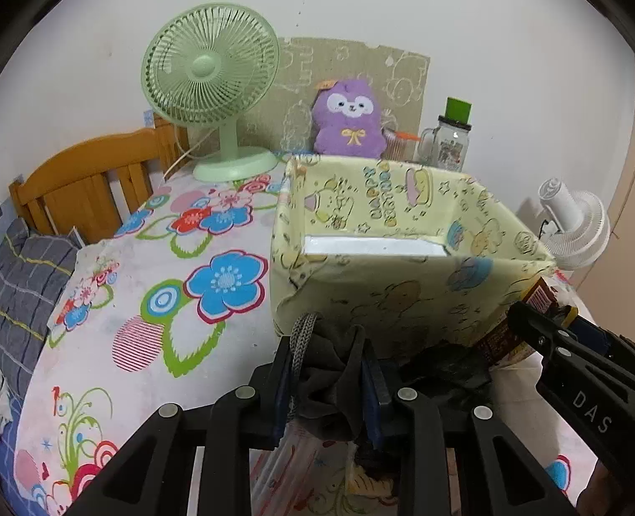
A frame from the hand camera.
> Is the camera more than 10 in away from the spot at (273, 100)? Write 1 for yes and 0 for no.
1
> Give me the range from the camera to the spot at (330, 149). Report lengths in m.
around 0.446 m
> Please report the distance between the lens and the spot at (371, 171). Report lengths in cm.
around 23.1 cm
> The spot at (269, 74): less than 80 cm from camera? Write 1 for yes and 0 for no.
1
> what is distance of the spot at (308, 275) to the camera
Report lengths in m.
around 0.107 m
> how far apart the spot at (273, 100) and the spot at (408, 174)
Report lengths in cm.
around 42.2 cm
